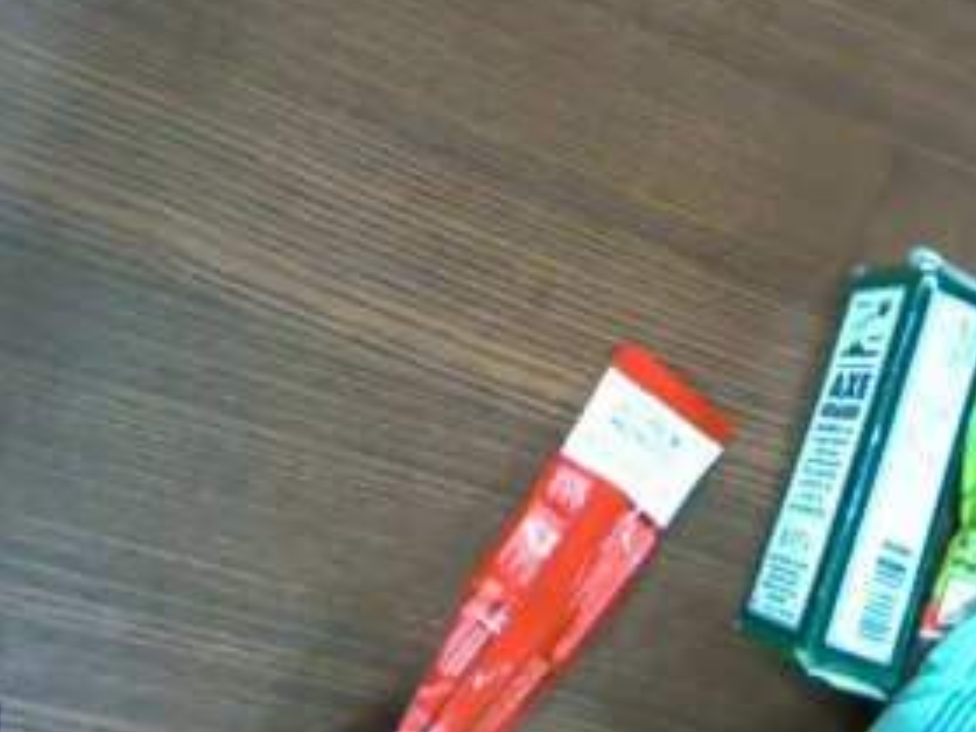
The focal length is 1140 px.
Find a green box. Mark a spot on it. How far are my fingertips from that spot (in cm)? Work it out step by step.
Where the fingertips would meet: at (547, 675), depth ≈ 9.5 cm
Green box: at (872, 495), depth ≈ 25.2 cm
Forward = object depth - fingertip depth = 25.2 - 9.5 = 15.7 cm
Right of the fingertips ≈ 7.1 cm
Down from the fingertips ≈ 1.6 cm
Distance = sqrt(forward^2 + right^2 + down^2) = sqrt(15.7^2 + 7.1^2 + 1.6^2) = 17.3 cm
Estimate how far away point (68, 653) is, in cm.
23.7
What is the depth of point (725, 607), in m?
0.277
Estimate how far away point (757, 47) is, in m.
0.296
